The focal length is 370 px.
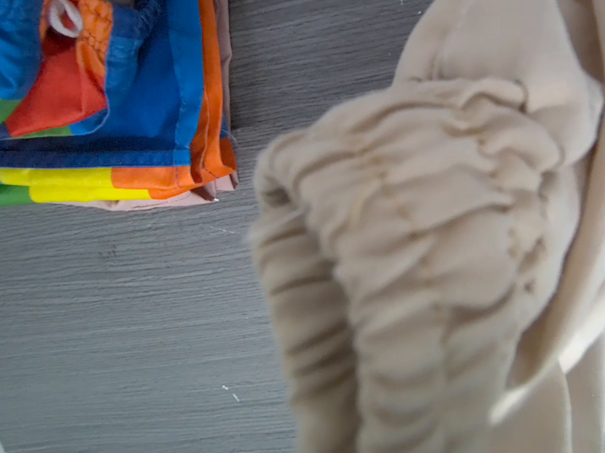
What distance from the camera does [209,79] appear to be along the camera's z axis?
0.667 ft

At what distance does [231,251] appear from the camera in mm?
282

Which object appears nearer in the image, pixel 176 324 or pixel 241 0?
pixel 241 0

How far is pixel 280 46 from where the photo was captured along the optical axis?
22.5 centimetres

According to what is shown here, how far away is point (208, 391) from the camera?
0.330 metres

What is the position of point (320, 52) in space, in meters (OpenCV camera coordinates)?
(0.011, -0.100, 0.219)

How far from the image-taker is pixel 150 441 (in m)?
0.363

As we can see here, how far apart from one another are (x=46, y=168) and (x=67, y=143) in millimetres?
16

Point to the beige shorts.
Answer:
[421,260]

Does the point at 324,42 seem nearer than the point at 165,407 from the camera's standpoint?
Yes

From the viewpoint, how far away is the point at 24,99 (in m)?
0.197

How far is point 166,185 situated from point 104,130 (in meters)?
0.048

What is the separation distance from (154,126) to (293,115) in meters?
0.076

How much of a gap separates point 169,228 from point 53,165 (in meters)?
0.077

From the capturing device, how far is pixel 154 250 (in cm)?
30.0

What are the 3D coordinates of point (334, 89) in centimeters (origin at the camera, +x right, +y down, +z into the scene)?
(2.0, -8.0, 22.3)

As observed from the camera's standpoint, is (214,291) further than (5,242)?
No

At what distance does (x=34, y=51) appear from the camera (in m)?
0.181
